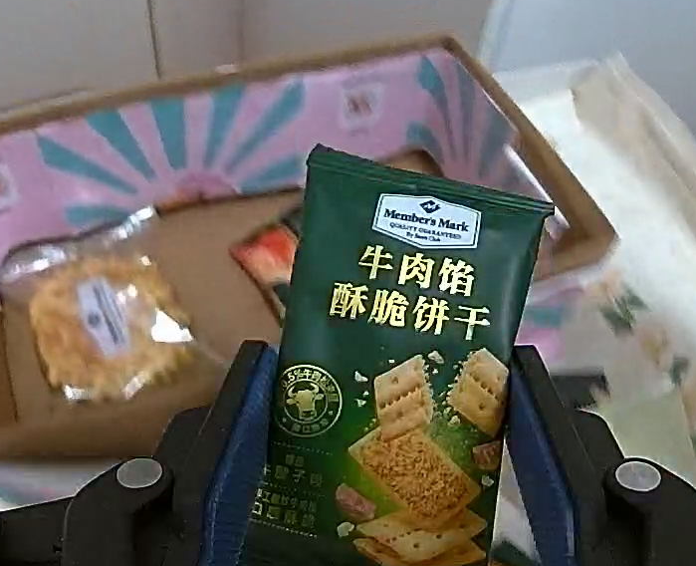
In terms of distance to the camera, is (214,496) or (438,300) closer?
(214,496)

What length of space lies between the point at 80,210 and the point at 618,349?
0.34m

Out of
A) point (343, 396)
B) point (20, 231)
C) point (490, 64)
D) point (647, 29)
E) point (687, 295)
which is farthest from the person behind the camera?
point (647, 29)

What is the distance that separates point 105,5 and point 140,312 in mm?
991

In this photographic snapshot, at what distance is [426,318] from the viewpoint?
0.361ft

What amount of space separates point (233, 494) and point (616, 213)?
0.40 metres

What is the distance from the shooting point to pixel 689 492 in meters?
0.07

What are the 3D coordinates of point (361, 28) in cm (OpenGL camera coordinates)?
(1.3, 28.3, -64.4)

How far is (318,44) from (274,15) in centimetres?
22.4

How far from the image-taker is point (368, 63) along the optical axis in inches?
13.15

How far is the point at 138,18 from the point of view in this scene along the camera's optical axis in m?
1.10

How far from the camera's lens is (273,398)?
11.2cm

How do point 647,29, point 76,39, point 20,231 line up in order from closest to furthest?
point 20,231 < point 647,29 < point 76,39

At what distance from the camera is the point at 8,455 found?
20.0cm

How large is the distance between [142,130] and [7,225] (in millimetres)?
103

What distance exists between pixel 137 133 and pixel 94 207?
2.27 inches

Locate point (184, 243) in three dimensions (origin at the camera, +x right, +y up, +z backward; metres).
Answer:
(-0.098, 0.022, -0.361)

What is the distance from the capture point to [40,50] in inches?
41.85

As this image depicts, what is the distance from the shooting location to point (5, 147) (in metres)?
0.28

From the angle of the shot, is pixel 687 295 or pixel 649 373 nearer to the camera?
pixel 649 373

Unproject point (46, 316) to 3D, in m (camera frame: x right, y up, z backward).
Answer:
(-0.158, -0.021, -0.294)

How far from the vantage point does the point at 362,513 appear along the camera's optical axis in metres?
0.11

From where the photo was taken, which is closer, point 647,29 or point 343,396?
point 343,396
